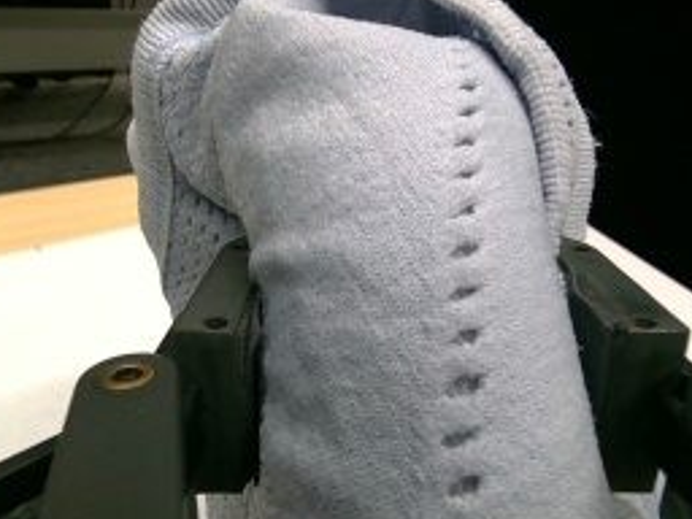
[request] Report the depth value at pixel <412, 377>. In m, please. Answer in a sentence.
[reply] I'd say 0.065 m.
[request] Is pixel <79, 295> out past 0.16 m from the camera?
[reply] Yes
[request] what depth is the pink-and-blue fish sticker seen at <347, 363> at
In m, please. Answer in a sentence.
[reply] I don't see any pink-and-blue fish sticker in this image.
